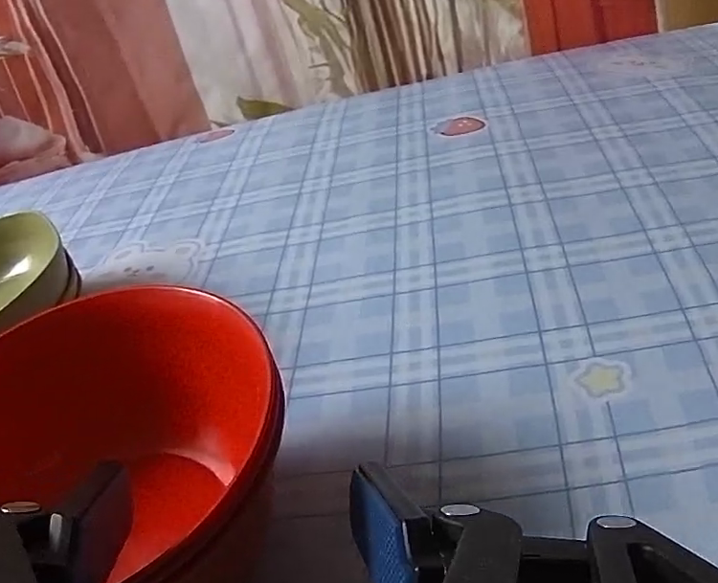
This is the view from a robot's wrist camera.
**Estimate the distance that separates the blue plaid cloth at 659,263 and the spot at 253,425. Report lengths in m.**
0.169

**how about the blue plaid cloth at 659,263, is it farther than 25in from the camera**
no

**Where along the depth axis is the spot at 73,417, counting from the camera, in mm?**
198

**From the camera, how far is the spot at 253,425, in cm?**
17.5

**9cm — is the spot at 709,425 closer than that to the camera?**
no

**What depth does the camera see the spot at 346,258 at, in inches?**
12.3

